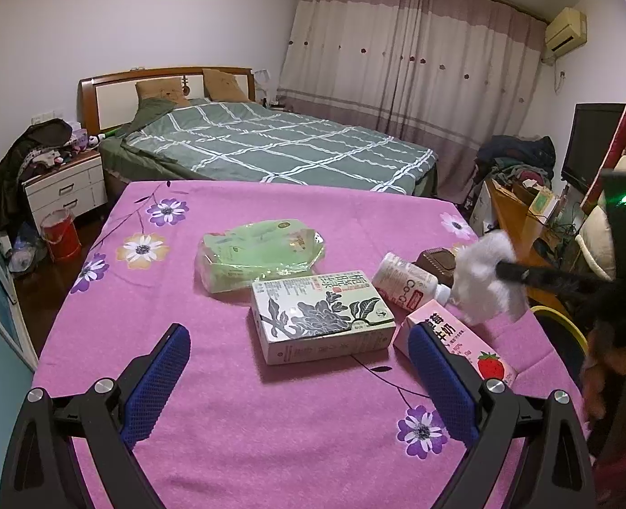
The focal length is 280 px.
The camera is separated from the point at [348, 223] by 16.8 inches.
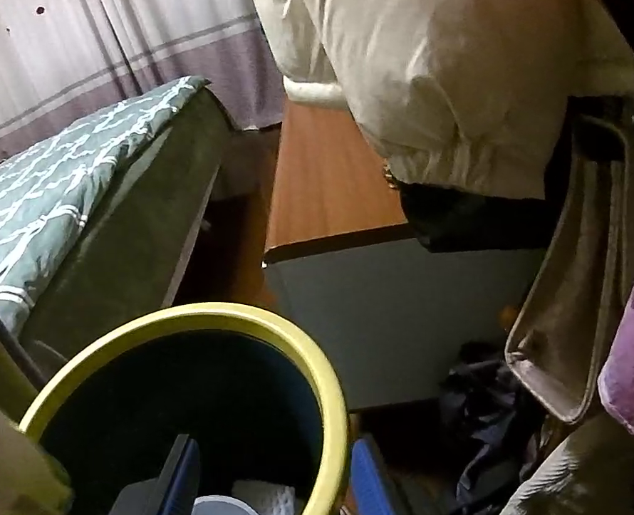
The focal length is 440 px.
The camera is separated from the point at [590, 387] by 7.9 inches.
